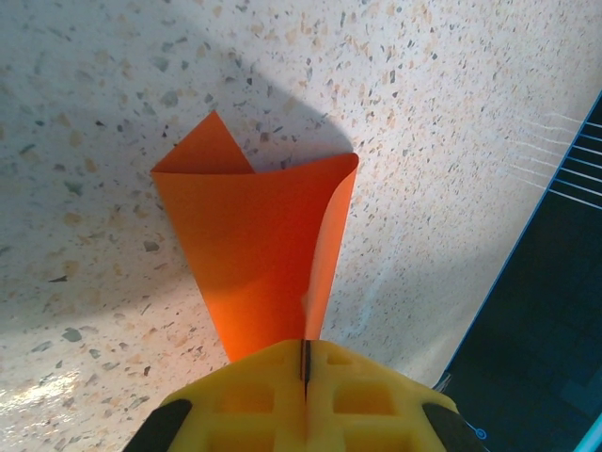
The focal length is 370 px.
- left or right from the gripper to the paper located at 264,244: left
- gripper advance needed to reach the paper located at 264,244 (centimeters): 3.0
- Wrist camera up/down from the tool axis toward the paper located at 264,244: up
